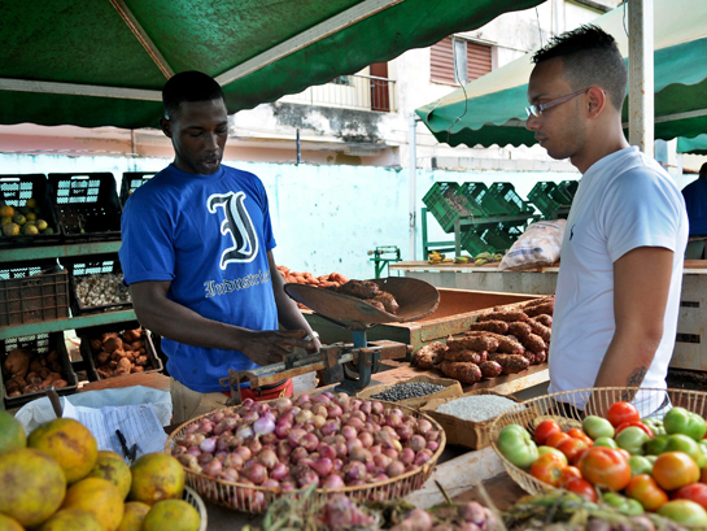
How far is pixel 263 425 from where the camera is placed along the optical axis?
154 centimetres

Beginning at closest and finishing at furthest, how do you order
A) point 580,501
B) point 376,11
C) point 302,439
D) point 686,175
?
point 580,501 → point 302,439 → point 376,11 → point 686,175

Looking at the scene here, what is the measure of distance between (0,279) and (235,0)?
260 centimetres

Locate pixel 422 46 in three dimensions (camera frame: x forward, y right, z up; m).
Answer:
(3.07, 0.38, 1.22)

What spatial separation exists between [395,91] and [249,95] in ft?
37.7

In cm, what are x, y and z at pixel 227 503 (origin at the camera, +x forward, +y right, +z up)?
(131, -30, -56)

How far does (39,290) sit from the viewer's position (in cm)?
408

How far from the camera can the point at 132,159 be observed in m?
8.55

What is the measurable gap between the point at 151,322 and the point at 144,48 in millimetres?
2144

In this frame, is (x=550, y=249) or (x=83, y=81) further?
(x=550, y=249)

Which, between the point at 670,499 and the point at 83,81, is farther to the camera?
the point at 83,81

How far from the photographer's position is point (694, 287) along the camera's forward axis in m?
5.16

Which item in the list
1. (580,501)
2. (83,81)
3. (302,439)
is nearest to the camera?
(580,501)

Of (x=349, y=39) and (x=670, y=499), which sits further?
(x=349, y=39)

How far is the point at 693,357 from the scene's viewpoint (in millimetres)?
5269

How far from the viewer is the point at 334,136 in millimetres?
13782

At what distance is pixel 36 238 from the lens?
4.12 metres

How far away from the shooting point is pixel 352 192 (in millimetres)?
11399

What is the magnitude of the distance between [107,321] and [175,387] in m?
2.10

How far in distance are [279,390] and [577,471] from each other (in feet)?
5.27

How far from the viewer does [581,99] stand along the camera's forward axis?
5.93ft

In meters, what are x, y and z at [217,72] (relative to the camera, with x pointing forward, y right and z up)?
(3.78, -0.93, 1.32)

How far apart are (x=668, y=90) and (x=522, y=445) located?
7.64 metres
